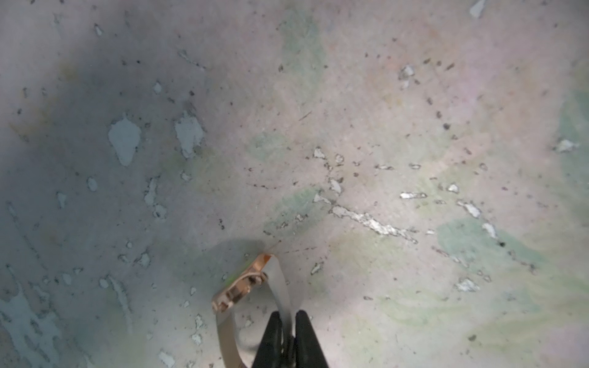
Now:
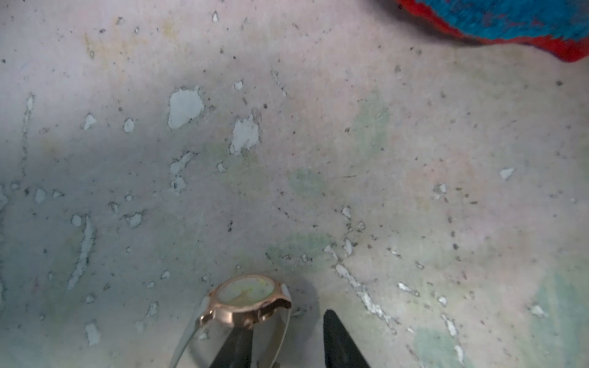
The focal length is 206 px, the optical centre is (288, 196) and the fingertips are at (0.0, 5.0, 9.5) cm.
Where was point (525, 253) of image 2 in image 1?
[531, 90]
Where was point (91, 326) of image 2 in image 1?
[162, 354]
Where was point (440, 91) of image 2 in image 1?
out of view
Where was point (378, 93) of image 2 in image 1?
[293, 6]
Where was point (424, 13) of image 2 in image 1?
out of view
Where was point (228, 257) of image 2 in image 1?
[234, 251]
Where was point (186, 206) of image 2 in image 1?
[176, 227]
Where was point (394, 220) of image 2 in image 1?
[369, 135]
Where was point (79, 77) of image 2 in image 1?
[30, 166]
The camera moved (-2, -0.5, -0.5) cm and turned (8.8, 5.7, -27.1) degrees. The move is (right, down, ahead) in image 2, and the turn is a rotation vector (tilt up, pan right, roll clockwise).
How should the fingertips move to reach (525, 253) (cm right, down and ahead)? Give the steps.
Match in image 1: (531, 90)
Lens distortion: small, but non-square pixels can throw off triangulation
Estimated depth ≈ 9.5 cm
Right of the camera ≈ 11.0 cm
Down from the camera ≈ 2.4 cm
Offset = (right, down, depth) - fingertips = (11.0, 2.4, 9.5) - (0.0, 5.0, 9.5) = (11.0, -2.6, 0.0) cm
Between the fingers? no
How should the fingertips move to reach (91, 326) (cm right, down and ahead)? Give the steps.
Match in image 1: (162, 354)
Lens distortion: small, but non-square pixels can throw off triangulation
Estimated depth ≈ 10.9 cm
Right of the camera ≈ -10.5 cm
Down from the camera ≈ 6.4 cm
Offset = (right, down, depth) - fingertips = (-10.5, 6.4, 10.9) - (0.0, 5.0, 9.5) = (-10.5, 1.4, 1.4) cm
Between the fingers? no
